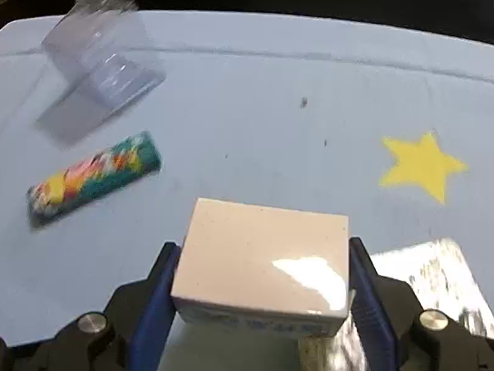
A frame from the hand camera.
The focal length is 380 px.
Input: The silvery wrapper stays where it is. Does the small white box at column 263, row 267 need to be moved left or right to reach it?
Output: right
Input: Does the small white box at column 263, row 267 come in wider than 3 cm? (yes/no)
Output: yes
